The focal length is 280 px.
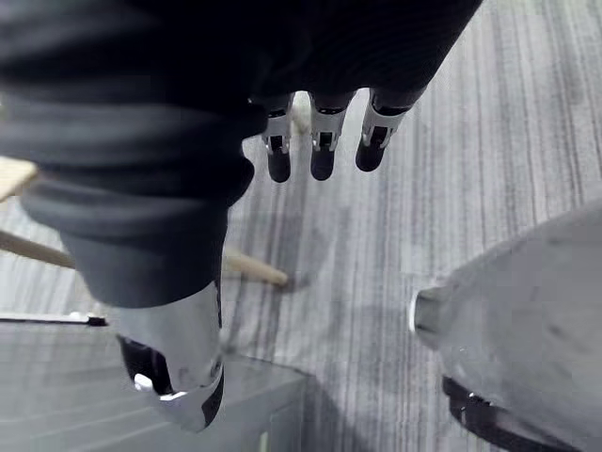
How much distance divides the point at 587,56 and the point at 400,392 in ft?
2.076

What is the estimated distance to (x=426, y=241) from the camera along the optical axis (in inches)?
18.80

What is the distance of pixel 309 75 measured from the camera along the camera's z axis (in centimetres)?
7.9

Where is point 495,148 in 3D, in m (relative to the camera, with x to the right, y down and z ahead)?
(0.342, -0.148, 0.477)

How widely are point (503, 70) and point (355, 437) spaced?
680 mm

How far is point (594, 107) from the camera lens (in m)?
0.429

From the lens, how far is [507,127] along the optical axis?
478 mm

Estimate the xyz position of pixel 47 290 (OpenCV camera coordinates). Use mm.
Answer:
(-806, 179, 925)

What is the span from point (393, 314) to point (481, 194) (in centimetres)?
24.3

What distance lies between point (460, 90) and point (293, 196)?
378mm

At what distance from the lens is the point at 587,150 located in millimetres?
420

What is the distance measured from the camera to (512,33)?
1.720 ft

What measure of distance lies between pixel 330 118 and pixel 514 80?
0.563 meters

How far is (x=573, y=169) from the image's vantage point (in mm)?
421

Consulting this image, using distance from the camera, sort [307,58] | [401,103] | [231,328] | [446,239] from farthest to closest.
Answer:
[231,328] → [446,239] → [401,103] → [307,58]

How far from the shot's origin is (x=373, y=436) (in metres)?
0.424

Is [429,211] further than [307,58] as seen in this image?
Yes

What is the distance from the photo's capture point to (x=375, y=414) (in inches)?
17.00

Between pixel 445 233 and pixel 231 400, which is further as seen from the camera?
pixel 445 233

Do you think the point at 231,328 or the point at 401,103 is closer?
the point at 401,103

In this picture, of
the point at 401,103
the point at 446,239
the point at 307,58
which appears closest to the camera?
the point at 307,58

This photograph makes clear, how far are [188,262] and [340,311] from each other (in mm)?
472

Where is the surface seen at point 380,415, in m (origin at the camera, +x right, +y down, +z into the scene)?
(0.133, 0.273, 0.429)
